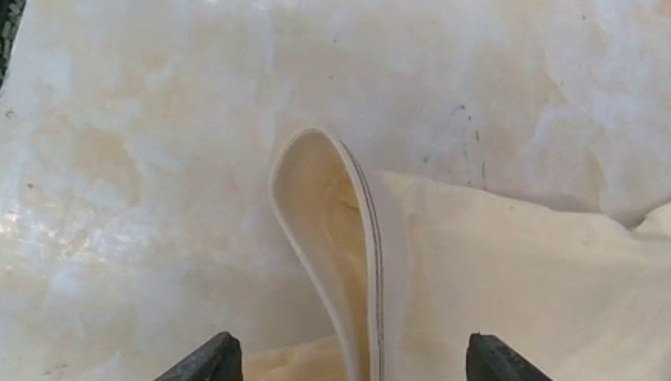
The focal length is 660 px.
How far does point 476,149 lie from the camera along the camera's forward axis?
0.690ft

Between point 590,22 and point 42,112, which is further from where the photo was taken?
point 590,22

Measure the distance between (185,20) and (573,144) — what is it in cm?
12.8

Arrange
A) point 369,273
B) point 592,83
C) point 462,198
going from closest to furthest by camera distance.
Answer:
point 369,273, point 462,198, point 592,83

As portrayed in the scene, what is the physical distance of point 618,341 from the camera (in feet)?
0.652

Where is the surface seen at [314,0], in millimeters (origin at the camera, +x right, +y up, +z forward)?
(-6, 56, 205)

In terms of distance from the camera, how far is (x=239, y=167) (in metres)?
0.192

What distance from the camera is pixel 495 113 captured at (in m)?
0.214

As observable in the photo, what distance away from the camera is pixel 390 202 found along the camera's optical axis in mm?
196

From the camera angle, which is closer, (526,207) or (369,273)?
(369,273)

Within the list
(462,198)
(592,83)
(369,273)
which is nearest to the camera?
(369,273)

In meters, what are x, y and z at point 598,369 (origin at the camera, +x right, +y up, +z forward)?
(0.082, -0.056, 0.197)

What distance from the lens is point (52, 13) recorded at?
0.186 meters

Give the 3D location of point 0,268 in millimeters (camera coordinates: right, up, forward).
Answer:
(-86, -20, 173)

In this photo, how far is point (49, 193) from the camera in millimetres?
179

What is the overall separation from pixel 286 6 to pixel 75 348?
0.370 ft

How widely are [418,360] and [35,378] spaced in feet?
0.339

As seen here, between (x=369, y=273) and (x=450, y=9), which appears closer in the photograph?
(x=369, y=273)

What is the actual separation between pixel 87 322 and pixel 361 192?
81 millimetres

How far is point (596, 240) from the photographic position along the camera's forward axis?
20.2 centimetres

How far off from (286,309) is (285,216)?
1.05 inches

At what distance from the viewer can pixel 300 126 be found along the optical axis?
19.8 cm

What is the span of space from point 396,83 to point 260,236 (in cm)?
6.3
